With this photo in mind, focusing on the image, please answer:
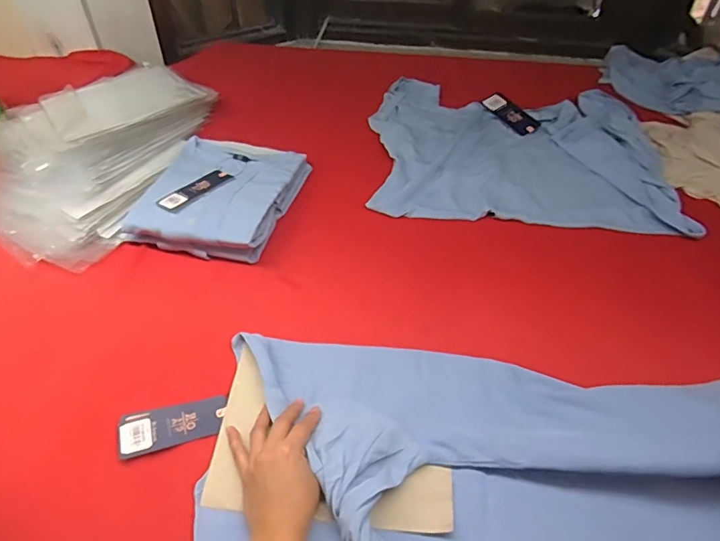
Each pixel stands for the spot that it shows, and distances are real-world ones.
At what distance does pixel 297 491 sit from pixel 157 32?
119.9 cm

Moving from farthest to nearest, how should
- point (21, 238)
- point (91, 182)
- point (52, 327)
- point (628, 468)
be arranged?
point (91, 182) → point (21, 238) → point (52, 327) → point (628, 468)

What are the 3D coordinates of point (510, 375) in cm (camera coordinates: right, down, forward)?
(17.0, 12.1, 57.8)

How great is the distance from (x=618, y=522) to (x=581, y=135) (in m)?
0.626

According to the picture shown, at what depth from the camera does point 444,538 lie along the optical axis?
46.6 cm

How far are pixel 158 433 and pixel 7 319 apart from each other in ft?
0.953

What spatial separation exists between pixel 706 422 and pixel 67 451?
657 millimetres

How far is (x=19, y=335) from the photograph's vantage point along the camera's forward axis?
616mm

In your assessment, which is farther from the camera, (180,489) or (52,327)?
(52,327)

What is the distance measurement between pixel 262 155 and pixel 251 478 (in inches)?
21.56

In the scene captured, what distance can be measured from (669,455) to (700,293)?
0.305 meters

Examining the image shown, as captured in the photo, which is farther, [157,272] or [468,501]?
[157,272]

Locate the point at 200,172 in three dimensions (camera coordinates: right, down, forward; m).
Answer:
(-0.262, -0.161, 0.793)

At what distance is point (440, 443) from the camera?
521 mm

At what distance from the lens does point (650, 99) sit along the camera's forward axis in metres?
0.958

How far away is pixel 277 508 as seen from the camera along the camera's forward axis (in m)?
0.446

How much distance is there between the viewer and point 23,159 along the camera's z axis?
31.24 inches

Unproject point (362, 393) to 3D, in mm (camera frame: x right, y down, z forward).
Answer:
(2, 138, 555)

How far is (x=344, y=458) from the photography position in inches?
19.76

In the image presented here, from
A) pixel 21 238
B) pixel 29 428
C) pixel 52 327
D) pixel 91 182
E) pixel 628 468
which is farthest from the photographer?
pixel 91 182

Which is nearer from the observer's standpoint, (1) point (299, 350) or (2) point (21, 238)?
(1) point (299, 350)

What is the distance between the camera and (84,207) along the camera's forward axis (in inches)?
29.88

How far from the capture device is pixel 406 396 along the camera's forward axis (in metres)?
0.552
